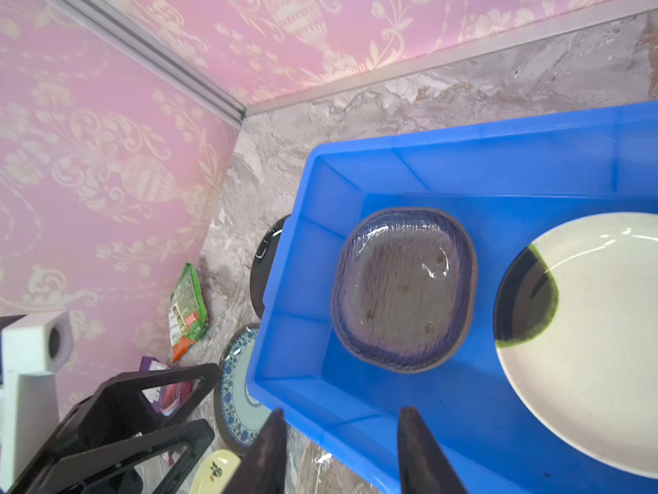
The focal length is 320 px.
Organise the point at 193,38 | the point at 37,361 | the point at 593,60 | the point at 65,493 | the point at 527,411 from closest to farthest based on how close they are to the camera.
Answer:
1. the point at 65,493
2. the point at 37,361
3. the point at 527,411
4. the point at 593,60
5. the point at 193,38

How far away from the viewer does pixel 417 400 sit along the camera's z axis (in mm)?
295

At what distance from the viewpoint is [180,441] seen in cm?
19.6

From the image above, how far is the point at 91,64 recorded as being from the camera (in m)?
0.555

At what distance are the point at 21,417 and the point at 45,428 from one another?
2.4cm

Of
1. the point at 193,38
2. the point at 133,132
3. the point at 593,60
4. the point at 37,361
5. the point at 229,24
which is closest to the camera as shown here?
the point at 37,361

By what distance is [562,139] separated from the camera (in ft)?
0.647

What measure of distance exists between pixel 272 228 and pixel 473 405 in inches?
13.13

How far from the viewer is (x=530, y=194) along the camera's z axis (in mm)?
272

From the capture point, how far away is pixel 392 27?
1.321 ft

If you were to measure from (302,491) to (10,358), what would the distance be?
29.6 centimetres

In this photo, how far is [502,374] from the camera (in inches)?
10.09

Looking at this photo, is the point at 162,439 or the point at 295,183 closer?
the point at 162,439

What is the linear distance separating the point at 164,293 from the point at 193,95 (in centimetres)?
38.9

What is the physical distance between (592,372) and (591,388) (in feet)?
0.033

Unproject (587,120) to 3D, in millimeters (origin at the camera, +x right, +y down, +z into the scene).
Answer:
(152, -69, 181)

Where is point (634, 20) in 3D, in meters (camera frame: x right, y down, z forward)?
(0.263, -0.182, 0.263)

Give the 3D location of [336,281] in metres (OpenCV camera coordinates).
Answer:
(0.009, 0.035, 0.347)

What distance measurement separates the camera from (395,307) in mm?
316

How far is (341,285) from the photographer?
0.344 m

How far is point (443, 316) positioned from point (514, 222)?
0.331 feet

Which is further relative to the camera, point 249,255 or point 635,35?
point 249,255

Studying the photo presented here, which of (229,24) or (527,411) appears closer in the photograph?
(527,411)
